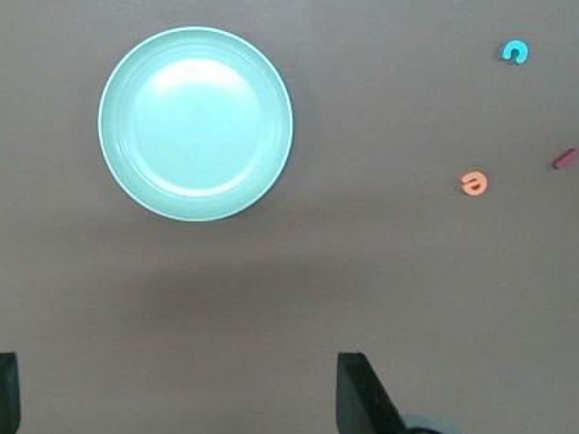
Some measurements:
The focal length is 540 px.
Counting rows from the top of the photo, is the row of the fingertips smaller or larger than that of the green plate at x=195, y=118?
Larger.

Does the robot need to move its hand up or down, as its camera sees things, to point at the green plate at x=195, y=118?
Up.

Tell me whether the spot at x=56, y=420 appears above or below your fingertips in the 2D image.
Below.

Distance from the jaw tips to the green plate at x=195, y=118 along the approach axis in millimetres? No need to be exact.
About 409 mm.

